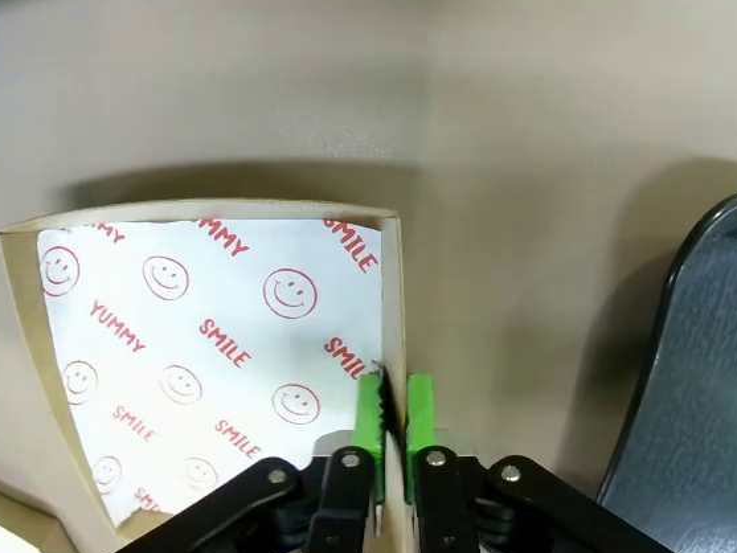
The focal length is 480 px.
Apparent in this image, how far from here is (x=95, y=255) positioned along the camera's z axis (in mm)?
144

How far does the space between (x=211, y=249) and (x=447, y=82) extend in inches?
3.39

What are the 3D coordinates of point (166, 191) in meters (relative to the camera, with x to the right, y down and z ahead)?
(-0.067, -0.028, 0.148)

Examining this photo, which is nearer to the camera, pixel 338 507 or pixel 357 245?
pixel 338 507

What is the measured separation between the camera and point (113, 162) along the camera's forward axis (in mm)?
147

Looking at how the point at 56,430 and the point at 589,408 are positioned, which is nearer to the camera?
the point at 589,408

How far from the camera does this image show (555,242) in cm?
14.1

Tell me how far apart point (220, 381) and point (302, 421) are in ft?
0.105

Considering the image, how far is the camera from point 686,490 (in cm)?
16.5

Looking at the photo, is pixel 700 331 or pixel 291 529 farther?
pixel 700 331

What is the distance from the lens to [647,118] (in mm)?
123

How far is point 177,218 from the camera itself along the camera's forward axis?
0.139 m

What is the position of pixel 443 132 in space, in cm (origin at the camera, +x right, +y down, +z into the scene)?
(2.1, -4.1, 13.3)

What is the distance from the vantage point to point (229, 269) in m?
0.145

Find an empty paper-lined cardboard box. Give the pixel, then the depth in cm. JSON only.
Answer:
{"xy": [213, 331], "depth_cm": 15.4}

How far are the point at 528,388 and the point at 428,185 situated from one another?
79 mm

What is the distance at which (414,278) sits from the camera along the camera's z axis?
0.149 metres

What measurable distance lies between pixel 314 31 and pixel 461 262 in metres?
0.082
